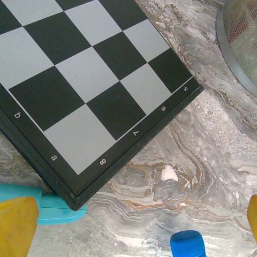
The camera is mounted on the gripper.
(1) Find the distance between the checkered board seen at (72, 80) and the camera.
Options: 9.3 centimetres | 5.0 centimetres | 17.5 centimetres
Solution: 17.5 centimetres
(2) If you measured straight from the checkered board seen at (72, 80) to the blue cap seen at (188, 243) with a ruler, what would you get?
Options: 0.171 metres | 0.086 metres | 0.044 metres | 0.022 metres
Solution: 0.171 metres
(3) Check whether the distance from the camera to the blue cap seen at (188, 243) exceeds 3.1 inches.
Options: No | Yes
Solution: Yes
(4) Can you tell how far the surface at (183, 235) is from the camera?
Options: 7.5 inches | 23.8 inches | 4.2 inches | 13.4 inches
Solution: 7.5 inches
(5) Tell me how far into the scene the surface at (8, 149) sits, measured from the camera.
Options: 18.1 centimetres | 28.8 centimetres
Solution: 18.1 centimetres
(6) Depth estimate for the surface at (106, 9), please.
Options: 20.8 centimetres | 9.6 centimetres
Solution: 20.8 centimetres
